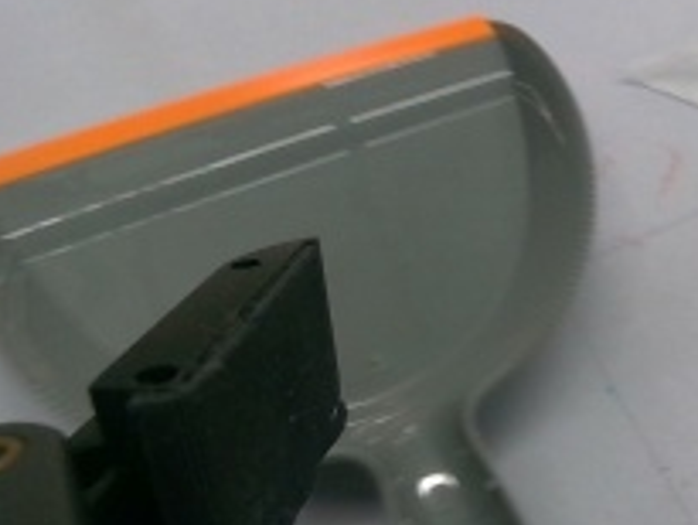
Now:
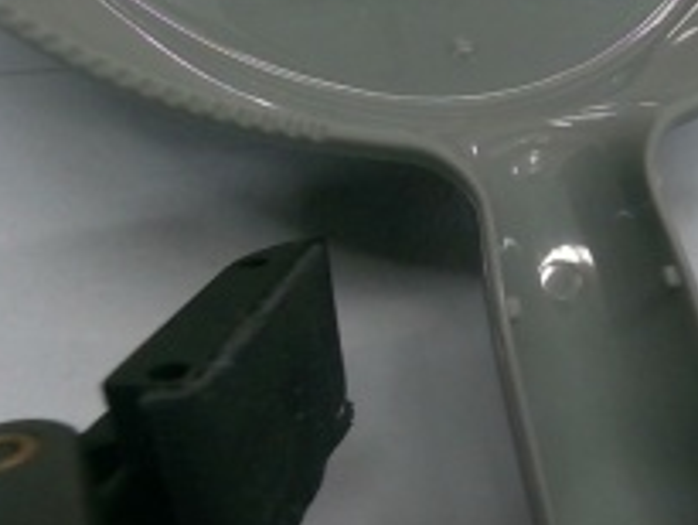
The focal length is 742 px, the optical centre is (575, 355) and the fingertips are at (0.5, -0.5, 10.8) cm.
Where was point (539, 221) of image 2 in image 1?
[417, 466]
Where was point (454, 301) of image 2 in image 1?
out of view
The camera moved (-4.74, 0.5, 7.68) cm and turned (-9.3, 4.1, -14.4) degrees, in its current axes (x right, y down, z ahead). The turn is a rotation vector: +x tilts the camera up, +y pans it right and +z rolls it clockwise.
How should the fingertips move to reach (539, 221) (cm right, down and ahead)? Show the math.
Match in image 1: (417, 466)
Lens distortion: small
Corrected for the turn = (417, 466) rotated by (9.3, -4.1, 14.4) degrees = (354, 297)
Disparity in x = 354 - 539 = -185 px
Pixels from centre = 354 - 575 = -221 px
Depth = (focal length * move right - pixels from centre * move ahead) / disparity = (742 * (-4.74) - (-221) * 7.68) / (-185) = (-3517.08 - (-1697.28)) / (-185) = -1819.8 / (-185) = 9.8 cm
Right of the camera = (x - centre x) * depth / focal length = (539 - 575) * 9.8 / 742 = -0.5 cm
Down from the camera = (y - centre y) * depth / focal length = (221 - 355) * 9.8 / 742 = -1.8 cm
Offset = (right, down, depth) - fingertips = (-0.5, -1.8, 9.8) - (0.5, -0.5, 10.8) = (-1.0, -1.3, -1.0) cm
Between the fingers? maybe
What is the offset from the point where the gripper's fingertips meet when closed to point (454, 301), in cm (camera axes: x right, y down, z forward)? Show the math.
Match in image 1: out of view, so can't triangulate
Depth ~ 12.5 cm
Right of the camera = (x - centre x) * depth / focal length = (454 - 575) * 12.5 / 742 = -2.0 cm
Down from the camera = (y - centre y) * depth / focal length = (301 - 355) * 12.5 / 742 = -0.9 cm
Offset = (right, down, depth) - fingertips = (-2.0, -0.9, 12.5) - (0.5, -0.5, 10.8) = (-2.5, -0.4, 1.7) cm
Between the fingers? no
